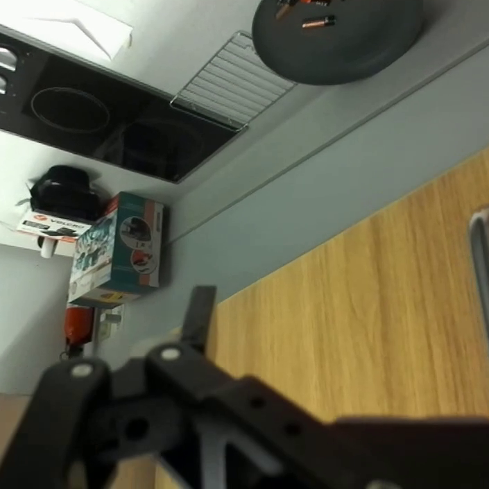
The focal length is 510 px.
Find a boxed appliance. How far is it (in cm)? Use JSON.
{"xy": [115, 272], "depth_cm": 124.5}
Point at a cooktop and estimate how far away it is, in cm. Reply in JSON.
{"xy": [41, 94], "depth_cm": 94.1}
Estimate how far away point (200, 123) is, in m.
1.035
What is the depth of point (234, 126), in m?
1.049
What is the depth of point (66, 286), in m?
1.761
